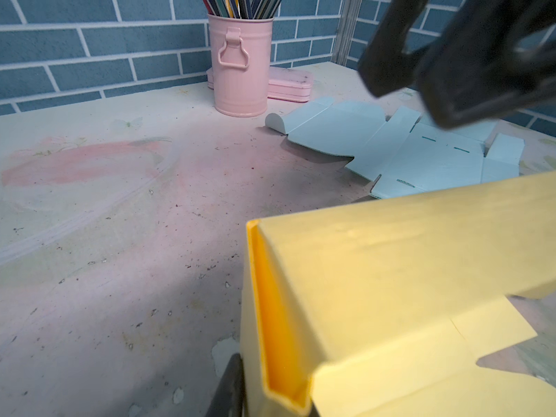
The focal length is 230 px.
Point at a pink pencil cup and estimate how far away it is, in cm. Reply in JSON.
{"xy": [239, 37], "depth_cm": 31.2}
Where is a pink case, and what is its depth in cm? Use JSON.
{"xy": [290, 83], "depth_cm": 42.7}
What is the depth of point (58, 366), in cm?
14.0
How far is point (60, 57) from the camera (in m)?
0.373
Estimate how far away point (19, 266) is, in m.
0.184
